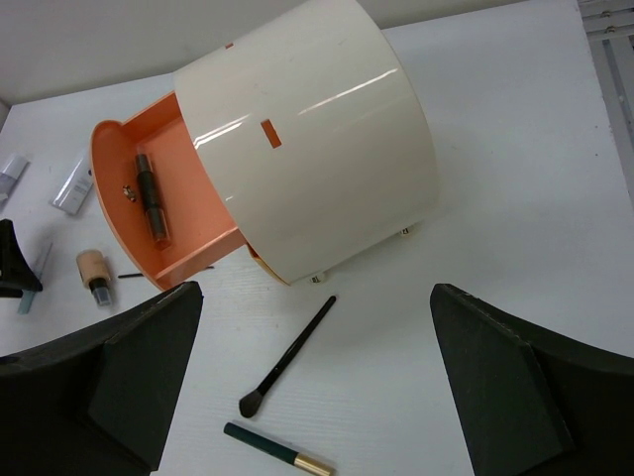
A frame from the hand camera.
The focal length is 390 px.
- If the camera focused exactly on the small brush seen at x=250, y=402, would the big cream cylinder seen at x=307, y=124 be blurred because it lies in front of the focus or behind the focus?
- in front of the focus
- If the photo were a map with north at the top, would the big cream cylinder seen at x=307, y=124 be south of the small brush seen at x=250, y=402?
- no
